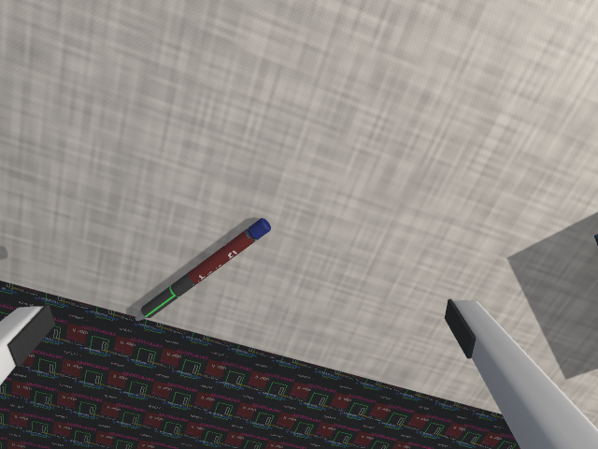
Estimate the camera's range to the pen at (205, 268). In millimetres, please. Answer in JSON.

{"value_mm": 223}

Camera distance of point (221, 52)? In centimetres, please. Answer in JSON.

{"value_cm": 18.6}

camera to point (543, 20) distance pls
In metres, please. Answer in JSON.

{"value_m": 0.181}

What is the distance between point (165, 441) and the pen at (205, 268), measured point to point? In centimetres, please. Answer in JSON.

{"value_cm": 170.6}

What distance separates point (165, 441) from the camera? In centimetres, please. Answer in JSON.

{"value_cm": 160.2}

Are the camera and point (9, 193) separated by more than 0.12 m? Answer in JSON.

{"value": true}

